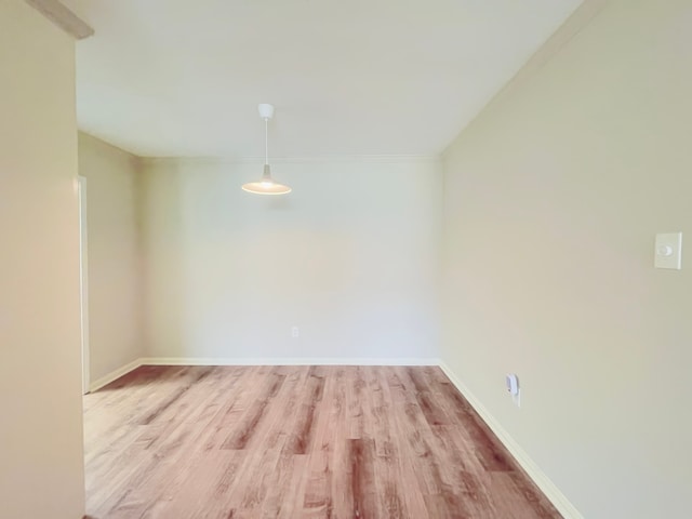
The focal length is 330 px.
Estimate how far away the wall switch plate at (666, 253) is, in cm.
112.2
